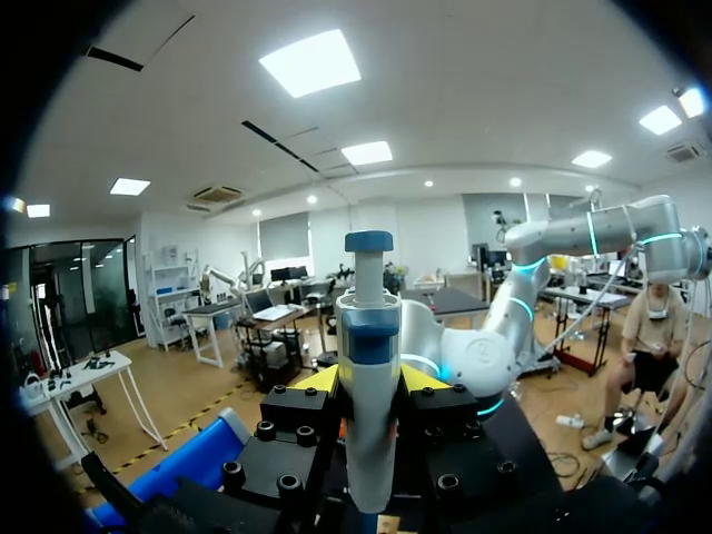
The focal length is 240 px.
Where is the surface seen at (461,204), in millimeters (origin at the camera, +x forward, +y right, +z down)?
(4891, 2129, -1681)

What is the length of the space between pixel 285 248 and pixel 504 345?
19.815ft

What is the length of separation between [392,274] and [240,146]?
270.8cm

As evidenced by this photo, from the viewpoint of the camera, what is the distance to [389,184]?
161.22 inches

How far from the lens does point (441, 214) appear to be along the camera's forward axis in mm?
4995

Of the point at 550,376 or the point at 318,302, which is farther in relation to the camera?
the point at 318,302

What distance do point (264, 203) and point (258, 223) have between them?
77.00 inches

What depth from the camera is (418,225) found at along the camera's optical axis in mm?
5096

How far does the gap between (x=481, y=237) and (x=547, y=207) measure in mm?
2070

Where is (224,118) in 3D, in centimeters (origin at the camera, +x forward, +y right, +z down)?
(150.0, -131.5, -147.0)

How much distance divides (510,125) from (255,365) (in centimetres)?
389.3

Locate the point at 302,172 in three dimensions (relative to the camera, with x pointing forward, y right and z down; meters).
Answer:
(3.352, -1.022, -1.650)

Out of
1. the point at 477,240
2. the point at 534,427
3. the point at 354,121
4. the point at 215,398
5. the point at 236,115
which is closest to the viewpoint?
the point at 534,427

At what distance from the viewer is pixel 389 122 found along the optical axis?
2137mm

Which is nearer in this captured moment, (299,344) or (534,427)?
(534,427)

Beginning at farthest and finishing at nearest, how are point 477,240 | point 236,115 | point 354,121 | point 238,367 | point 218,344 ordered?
point 477,240
point 218,344
point 238,367
point 354,121
point 236,115

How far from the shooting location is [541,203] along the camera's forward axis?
447.5 cm

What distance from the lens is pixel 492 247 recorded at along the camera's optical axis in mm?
4854

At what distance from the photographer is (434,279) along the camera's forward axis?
3615 millimetres

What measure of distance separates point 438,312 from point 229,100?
246.5 centimetres

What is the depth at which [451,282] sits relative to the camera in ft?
16.494

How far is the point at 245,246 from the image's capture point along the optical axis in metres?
5.590

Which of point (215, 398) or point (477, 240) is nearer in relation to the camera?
point (215, 398)
